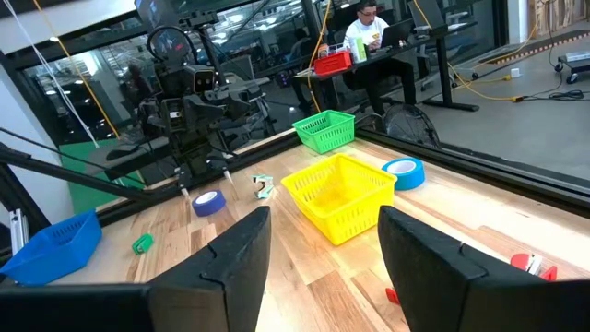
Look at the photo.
Q: To set a cup down right next to the blue tape roll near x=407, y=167, which side of the image should it go on, right or left?
A: Right
Q: To push the blue tape roll toward the gripper, which side of it should your hand go on, right or left, as seen from the camera?
A: Right
